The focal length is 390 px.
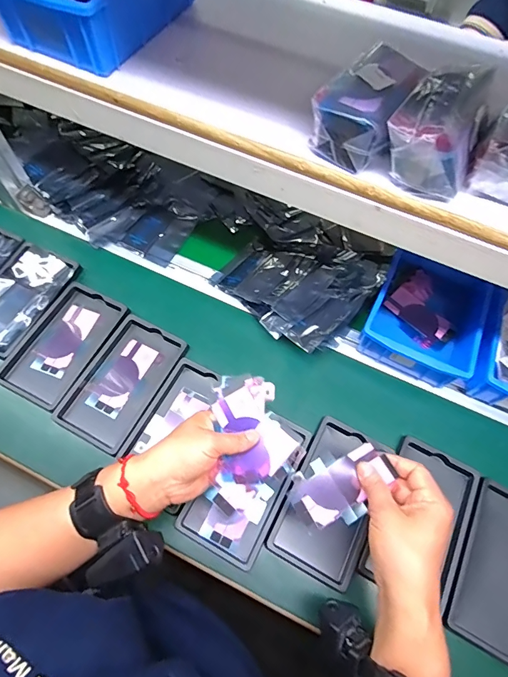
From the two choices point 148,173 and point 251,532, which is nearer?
point 251,532

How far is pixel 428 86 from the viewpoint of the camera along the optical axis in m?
0.307

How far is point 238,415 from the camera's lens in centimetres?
39.7

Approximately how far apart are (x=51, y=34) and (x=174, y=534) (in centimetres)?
50.5

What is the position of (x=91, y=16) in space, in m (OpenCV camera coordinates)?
(-0.139, -0.275, 0.331)

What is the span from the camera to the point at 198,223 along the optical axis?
597mm

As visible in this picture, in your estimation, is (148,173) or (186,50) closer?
(186,50)

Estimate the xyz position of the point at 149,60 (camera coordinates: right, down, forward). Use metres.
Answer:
(-0.111, -0.293, 0.408)

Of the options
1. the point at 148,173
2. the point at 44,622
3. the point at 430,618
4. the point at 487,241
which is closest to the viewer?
the point at 44,622

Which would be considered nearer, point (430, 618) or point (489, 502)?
point (430, 618)

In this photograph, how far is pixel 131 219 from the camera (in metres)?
0.588

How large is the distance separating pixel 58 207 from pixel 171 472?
45.7 centimetres

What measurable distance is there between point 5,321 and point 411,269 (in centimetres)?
56.7

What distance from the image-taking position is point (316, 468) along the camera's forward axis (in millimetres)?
386

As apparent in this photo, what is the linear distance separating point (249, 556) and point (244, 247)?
40.7 cm

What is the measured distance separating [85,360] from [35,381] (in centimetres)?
6.6

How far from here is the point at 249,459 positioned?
388 millimetres

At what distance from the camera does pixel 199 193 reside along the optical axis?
2.011 ft

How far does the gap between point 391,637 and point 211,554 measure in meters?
0.184

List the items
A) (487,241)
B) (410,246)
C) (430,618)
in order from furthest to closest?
(410,246)
(487,241)
(430,618)

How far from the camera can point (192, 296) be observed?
1.796 feet

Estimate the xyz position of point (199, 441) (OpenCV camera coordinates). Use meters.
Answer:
(-0.050, 0.094, 0.355)

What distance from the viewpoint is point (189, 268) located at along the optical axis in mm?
568
